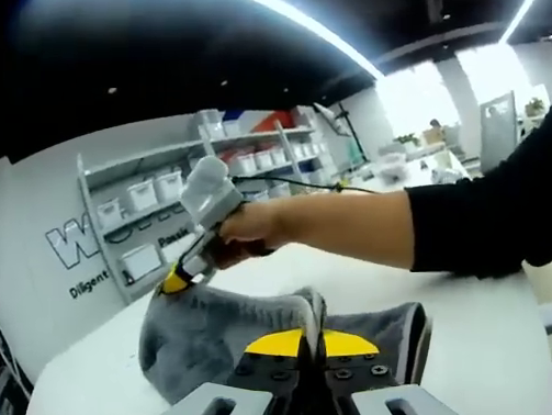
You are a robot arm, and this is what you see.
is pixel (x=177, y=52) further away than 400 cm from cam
No
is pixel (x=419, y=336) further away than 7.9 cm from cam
Yes
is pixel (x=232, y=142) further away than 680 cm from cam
No
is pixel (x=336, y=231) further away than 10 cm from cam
Yes
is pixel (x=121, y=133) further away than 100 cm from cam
Yes
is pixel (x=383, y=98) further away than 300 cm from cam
Yes
